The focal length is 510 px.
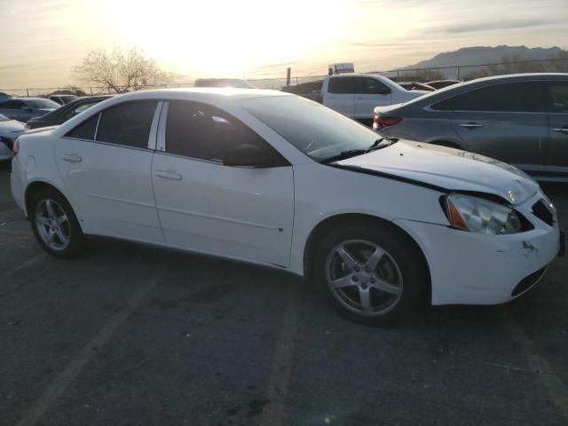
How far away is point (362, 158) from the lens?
362 centimetres

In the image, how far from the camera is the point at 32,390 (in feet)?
9.19

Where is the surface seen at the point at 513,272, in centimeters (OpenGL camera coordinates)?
(133, -35, -299)

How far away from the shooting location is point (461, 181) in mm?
3229

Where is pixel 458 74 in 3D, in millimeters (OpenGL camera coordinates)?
(10313, 8214, -30406)

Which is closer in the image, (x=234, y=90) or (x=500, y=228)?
(x=500, y=228)

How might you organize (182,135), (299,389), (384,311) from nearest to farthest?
1. (299,389)
2. (384,311)
3. (182,135)

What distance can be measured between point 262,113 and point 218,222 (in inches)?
34.7

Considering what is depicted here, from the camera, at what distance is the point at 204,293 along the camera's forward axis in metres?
3.98

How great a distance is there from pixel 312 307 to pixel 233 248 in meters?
0.71

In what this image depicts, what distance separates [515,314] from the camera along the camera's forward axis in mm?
3473

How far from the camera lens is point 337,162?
11.3ft

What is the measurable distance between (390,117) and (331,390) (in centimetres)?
479

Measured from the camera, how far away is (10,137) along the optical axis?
1081 cm

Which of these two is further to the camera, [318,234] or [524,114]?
[524,114]

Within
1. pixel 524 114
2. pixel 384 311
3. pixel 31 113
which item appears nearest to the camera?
pixel 384 311

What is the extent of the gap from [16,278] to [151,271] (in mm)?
1149

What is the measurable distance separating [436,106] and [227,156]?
404cm

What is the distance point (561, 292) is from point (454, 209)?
1.40 metres

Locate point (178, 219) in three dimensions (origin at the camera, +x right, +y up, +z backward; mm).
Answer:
(-795, -50, -3887)

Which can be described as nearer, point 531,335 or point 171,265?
point 531,335

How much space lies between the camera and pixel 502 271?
9.73ft

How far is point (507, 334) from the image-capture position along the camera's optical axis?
3232 mm
